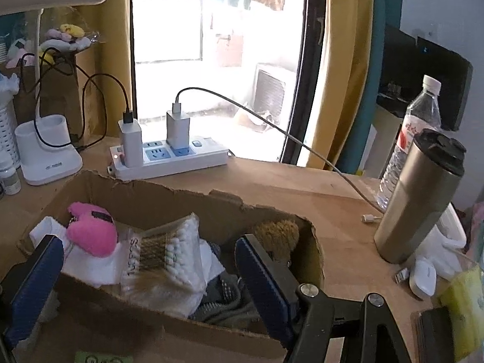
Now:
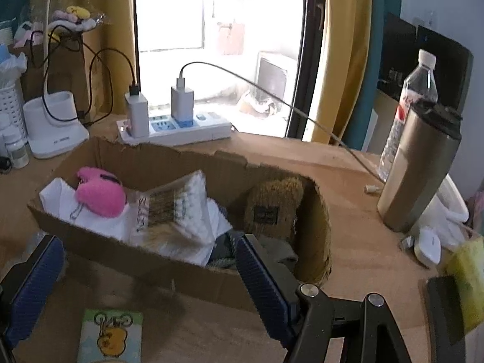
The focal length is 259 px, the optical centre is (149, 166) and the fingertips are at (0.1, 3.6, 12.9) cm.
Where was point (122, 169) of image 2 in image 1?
[115, 205]
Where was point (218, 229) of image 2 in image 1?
[210, 273]
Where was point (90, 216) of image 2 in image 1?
[81, 255]
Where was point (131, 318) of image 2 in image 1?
[121, 361]
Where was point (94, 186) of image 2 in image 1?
[85, 226]
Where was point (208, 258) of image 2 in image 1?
[199, 303]
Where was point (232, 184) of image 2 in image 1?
[226, 224]
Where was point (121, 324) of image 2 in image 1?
out of view
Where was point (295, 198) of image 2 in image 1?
[290, 242]
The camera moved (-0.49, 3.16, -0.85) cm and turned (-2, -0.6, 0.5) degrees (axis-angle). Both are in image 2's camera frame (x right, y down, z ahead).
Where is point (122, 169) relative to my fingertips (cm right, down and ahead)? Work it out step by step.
Same point in image 1: (115, 205)
Lens distortion: small
With the camera's turn undone = (115, 205) rotated by (2, 0.6, -0.5) degrees = (118, 196)
Parallax in y = 196 - 169 = 27 px
Pixels from centre = 196 - 166 = 30 px
Depth = (focal length × move down - pixels from centre × move ahead) / parallax = (259 × 3.16 - 30 × (-0.85)) / 27 = (818.44 - (-25.5)) / 27 = 843.94 / 27 = 31.3 cm
Right of the camera = (x - centre x) × depth / focal length = (122 - 149) × 31.3 / 259 = -3.3 cm
Down from the camera = (y - centre y) × depth / focal length = (169 - 166) × 31.3 / 259 = 0.4 cm
Offset = (right, down, depth) - fingertips = (-3.3, 0.4, 31.3) - (0.1, 3.6, 12.9) = (-3.4, -3.2, 18.4) cm
Between the fingers? no
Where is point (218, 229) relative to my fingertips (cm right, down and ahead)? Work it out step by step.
Same point in image 1: (210, 273)
Lens distortion: too large to triangulate
Depth ≈ 23.2 cm
Right of the camera ≈ 6.6 cm
Down from the camera ≈ 6.0 cm
Offset = (right, down, depth) - fingertips = (6.6, 6.0, 23.2) - (0.1, 3.6, 12.9) = (6.5, 2.4, 10.3) cm
Between the fingers? no
